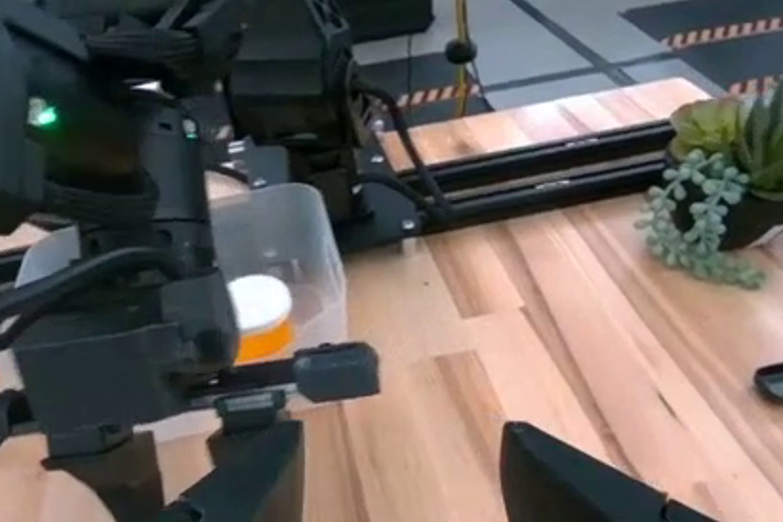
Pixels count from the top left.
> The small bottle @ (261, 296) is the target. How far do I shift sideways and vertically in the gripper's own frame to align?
2.5 inches left, 1.8 inches down
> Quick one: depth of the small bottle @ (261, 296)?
14.0 inches
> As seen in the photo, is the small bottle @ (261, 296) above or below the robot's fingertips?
above
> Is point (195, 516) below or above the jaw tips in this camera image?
below
